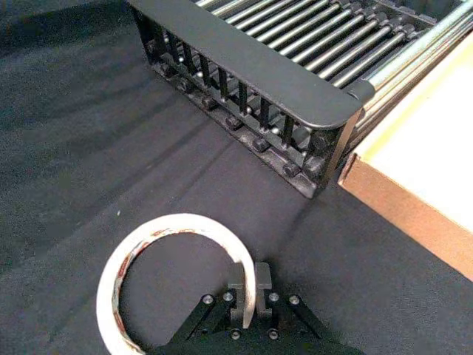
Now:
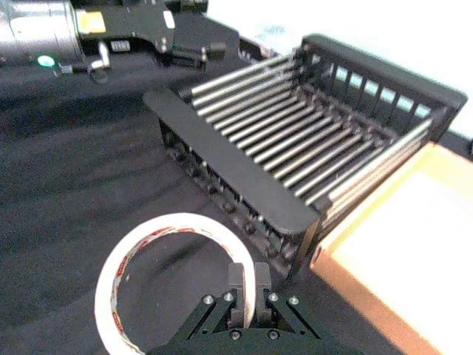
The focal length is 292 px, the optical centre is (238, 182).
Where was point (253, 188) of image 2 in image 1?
[267, 76]
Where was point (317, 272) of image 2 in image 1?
[348, 188]
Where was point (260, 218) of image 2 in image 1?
[275, 130]
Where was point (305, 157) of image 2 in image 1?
[323, 58]
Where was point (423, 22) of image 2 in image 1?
out of view
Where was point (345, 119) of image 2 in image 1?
[368, 11]
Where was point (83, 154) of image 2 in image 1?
[52, 79]
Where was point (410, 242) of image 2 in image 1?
[459, 147]
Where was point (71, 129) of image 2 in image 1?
[33, 52]
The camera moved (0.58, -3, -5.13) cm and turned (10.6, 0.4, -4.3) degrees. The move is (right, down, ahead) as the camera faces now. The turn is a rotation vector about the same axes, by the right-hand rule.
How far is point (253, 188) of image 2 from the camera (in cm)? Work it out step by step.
In image 1: (267, 76)
Lens distortion: small
Without the rotation = (267, 76) rotated by (-10.6, -0.4, 4.3) degrees = (269, 136)
Parallax in y = 136 - 188 = -52 px
Pixels from centre = 136 - 182 = -46 px
Depth = (focal length · move down - pixels from centre · move ahead) / parallax = (292 · (-3) - (-46) · (-5.13)) / (-52) = (-876 - 235.98) / (-52) = -1111.98 / (-52) = 21.4 cm
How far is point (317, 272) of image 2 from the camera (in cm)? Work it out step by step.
In image 1: (348, 188)
Lens distortion: small
Without the rotation = (348, 188) rotated by (-10.6, -0.4, 4.3) degrees = (345, 251)
Parallax in x = 345 - 317 = 28 px
Pixels from centre = 345 - 238 = 107 px
Depth = (focal length · move right - pixels from centre · move ahead) / parallax = (292 · 0.58 - 107 · (-5.13)) / 28 = (169.36 - (-548.91)) / 28 = 718.27 / 28 = 25.7 cm
